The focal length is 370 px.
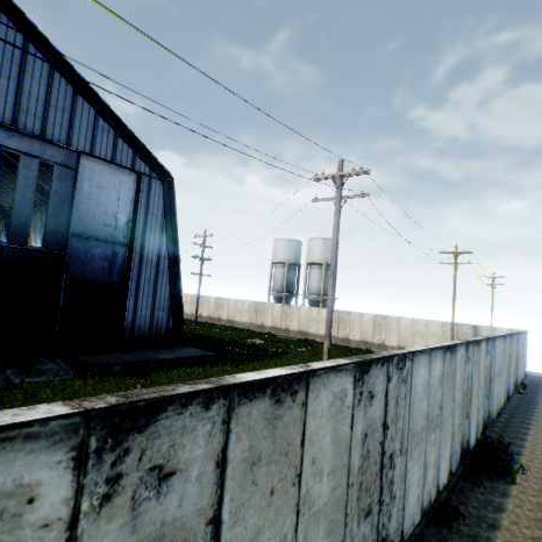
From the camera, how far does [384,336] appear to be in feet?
120

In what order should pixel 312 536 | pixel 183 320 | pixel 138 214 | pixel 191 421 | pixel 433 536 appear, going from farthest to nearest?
pixel 183 320 > pixel 138 214 > pixel 433 536 > pixel 312 536 > pixel 191 421

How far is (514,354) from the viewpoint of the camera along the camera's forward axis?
22536 mm

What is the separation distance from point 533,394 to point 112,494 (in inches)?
1133

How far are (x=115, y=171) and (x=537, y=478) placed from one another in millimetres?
22416

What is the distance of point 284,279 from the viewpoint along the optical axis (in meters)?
52.0

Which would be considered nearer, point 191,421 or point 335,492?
point 191,421

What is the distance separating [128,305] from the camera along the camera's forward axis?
2173 cm

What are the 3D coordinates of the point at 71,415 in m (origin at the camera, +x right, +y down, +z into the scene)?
(-1.11, 0.80, 2.01)

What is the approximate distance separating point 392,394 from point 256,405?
11.9 feet

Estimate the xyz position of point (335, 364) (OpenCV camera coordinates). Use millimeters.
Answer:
(758, 1126, 4566)

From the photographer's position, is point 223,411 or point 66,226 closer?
point 223,411

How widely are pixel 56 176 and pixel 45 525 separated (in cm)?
1972

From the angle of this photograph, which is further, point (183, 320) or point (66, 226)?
point (183, 320)

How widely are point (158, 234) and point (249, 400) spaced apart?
21525mm

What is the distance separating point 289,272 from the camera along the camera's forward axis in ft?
171

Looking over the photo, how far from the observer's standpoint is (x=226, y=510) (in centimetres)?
306

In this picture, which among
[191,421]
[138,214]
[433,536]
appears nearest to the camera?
[191,421]

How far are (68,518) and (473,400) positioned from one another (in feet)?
42.3

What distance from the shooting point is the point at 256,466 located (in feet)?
11.1

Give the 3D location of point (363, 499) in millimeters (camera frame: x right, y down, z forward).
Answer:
(1267, 3192, 5355)

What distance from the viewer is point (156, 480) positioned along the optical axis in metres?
2.49

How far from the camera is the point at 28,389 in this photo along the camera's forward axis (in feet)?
43.6
